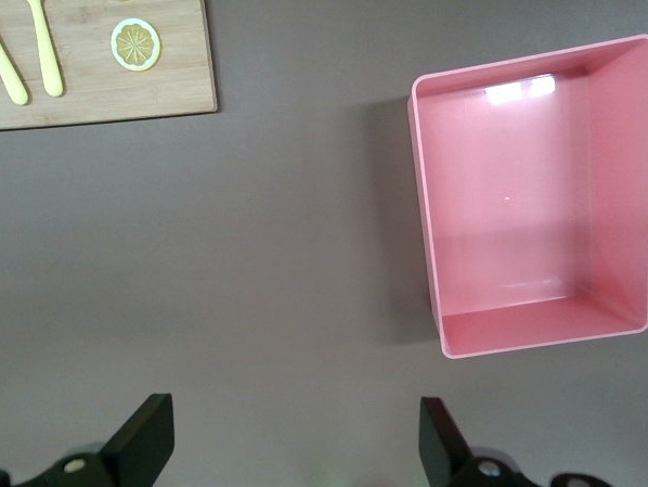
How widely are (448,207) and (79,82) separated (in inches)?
19.31

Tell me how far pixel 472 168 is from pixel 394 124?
0.116 m

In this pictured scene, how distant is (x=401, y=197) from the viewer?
1.809 ft

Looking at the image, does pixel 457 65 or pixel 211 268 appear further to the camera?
pixel 211 268

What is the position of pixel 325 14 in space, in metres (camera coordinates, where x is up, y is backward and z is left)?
(0.273, -0.503, -0.002)

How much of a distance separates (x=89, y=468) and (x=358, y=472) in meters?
0.635

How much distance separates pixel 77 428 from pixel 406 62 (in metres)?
0.727

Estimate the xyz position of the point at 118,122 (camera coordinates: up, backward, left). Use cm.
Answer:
(15.6, -54.2, 26.4)

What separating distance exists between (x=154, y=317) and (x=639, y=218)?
2.077ft

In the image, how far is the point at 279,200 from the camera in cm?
55.8

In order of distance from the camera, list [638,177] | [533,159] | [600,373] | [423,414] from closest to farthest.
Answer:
[423,414], [638,177], [533,159], [600,373]

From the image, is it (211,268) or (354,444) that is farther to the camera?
(354,444)

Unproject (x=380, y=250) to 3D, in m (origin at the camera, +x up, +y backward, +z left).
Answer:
(-0.009, -0.569, -0.077)

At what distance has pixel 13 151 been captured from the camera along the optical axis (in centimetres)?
55.8

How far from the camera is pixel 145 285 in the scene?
1.949 ft

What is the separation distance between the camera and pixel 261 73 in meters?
0.521

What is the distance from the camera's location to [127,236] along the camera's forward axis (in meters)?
0.578

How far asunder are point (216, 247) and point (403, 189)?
26.5cm

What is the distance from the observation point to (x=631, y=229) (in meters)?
0.483

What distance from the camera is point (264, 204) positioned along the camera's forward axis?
0.560 meters

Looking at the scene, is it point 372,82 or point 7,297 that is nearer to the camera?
point 372,82

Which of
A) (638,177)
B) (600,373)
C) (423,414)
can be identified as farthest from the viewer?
(600,373)

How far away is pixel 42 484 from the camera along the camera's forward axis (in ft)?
0.326
